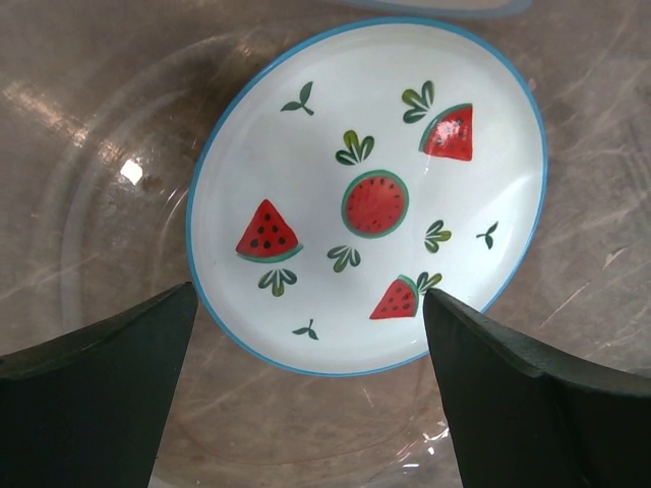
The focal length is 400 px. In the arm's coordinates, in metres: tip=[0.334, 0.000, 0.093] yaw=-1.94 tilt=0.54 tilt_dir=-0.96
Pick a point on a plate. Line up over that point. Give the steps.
Plate: pixel (371, 175)
Where the gripper would land: (271, 224)
Error right in the picture ≈ 0.055 m
Error up in the picture ≈ 0.022 m
Picture right, in the arm's axes = (cos(yaw), sin(yaw)) = (cos(-1.94), sin(-1.94)) = (-0.361, -0.933)
Picture up, in the arm's axes = (-sin(yaw), cos(yaw)) = (0.933, -0.361)
Move = error right × picture right + error up × picture up = 0.055 × (-0.361, -0.933) + 0.022 × (0.933, -0.361) = (0.001, -0.059) m
Goal = tip + move = (0.334, 0.000) + (0.001, -0.059) = (0.335, -0.059) m
Length of the move = √(0.001² + (-0.059)²) = 0.059 m
Lined up before moving (within 0.02 m)? 0.059 ≥ 0.02, so no
